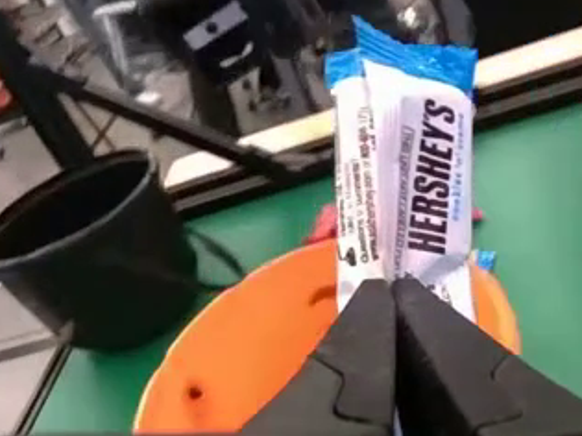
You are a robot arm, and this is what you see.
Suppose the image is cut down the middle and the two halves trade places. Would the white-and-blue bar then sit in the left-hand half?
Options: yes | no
yes

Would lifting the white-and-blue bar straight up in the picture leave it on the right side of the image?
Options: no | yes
yes

